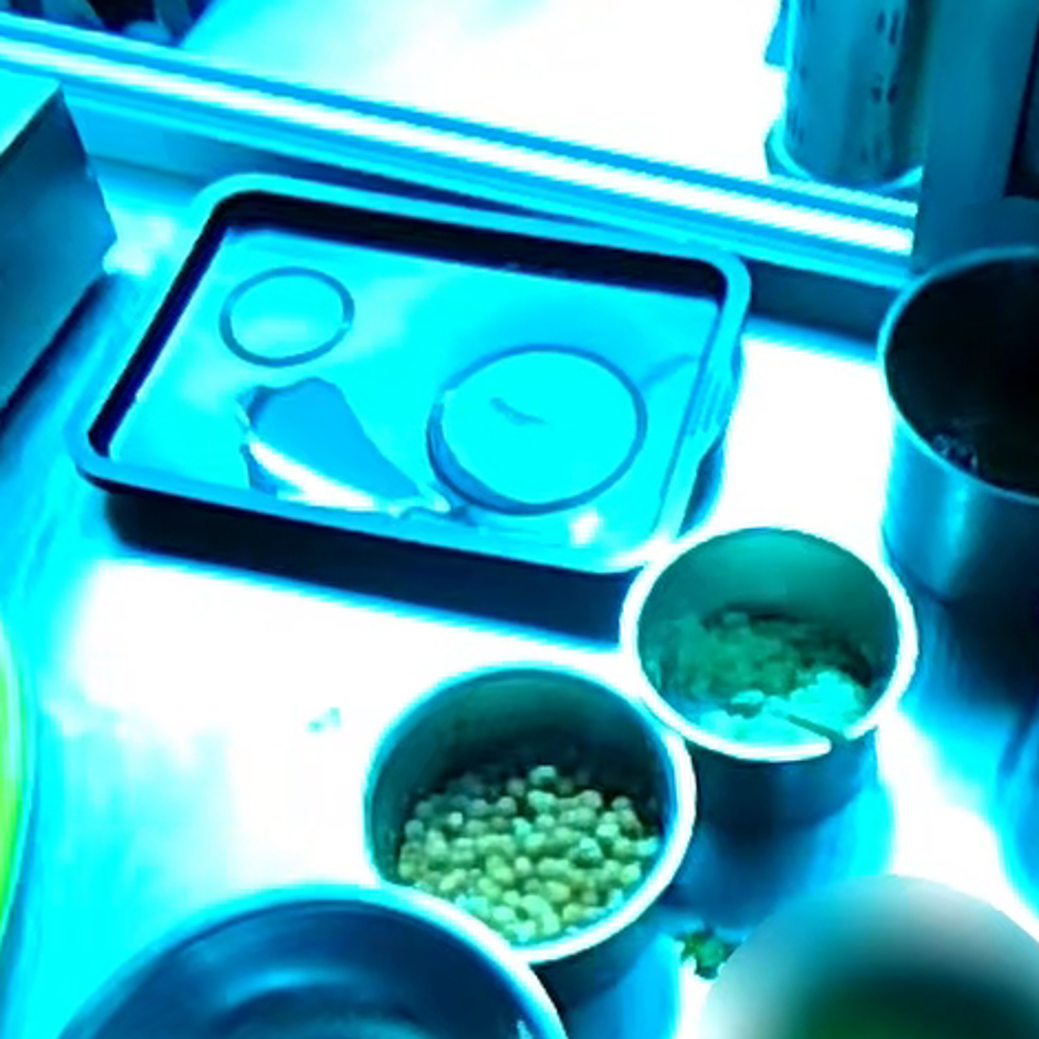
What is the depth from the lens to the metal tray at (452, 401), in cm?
83.7
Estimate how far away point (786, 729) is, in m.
0.64
